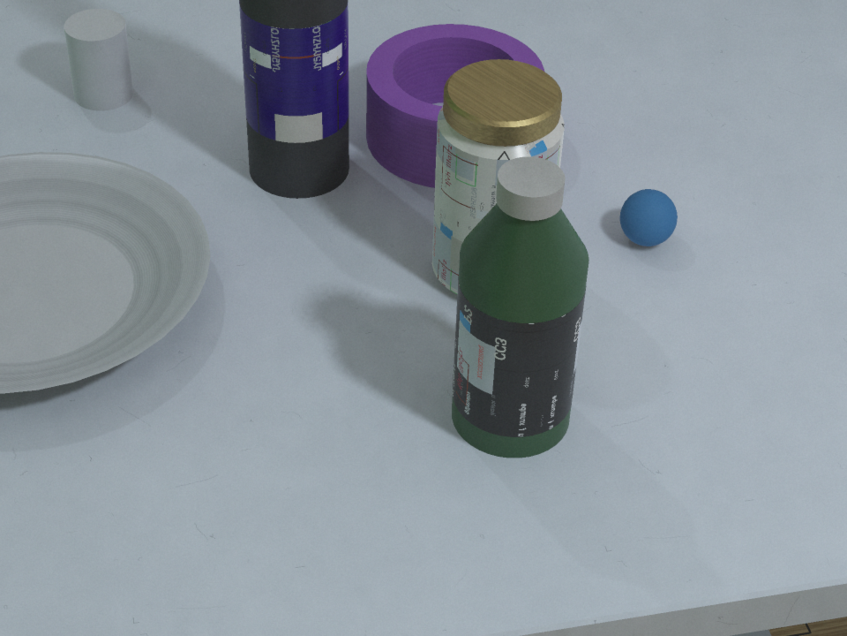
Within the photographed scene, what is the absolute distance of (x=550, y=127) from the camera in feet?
2.637

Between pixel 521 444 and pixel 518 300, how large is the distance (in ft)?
0.307

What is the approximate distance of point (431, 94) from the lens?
1.007 meters

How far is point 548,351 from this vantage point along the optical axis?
2.430 ft

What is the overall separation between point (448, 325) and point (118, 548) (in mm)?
221

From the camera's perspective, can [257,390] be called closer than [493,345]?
No

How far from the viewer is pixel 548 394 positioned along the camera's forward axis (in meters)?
0.761

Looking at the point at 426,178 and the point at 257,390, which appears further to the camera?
the point at 426,178

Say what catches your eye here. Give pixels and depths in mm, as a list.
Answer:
- ball (648, 217): 889 mm

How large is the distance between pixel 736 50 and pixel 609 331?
30.3cm

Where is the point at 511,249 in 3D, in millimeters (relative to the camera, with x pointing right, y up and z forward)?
(39, 31, 712)

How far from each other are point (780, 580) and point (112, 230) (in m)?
0.415

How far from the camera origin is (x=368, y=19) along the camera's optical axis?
1.086 meters

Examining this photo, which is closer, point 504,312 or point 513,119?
point 504,312

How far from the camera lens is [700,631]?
73.6 cm

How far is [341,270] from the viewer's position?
34.98 inches

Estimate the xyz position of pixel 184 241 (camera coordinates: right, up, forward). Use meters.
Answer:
(-0.131, 0.042, 0.874)

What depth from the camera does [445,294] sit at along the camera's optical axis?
0.876 meters
